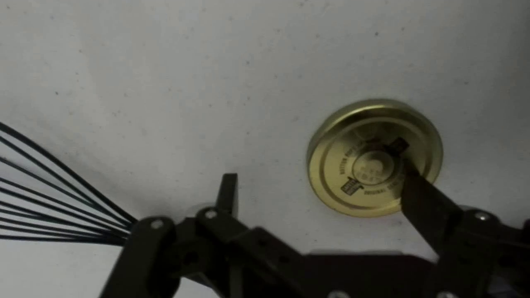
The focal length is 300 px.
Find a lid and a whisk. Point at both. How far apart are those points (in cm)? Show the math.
Lid: at (376, 133), depth: about 14.5 cm
Whisk: at (56, 210), depth: about 18.3 cm
Gap across the image: about 18.4 cm
Depth gap = 18.3 - 14.5 = 3.8 cm
Total distance = sqrt(gap across the image^2 + depth gap^2) = sqrt(18.4^2 + 3.8^2) = 18.8 cm
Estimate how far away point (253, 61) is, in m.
0.14
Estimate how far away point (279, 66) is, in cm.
14.0
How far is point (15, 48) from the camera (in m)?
0.14
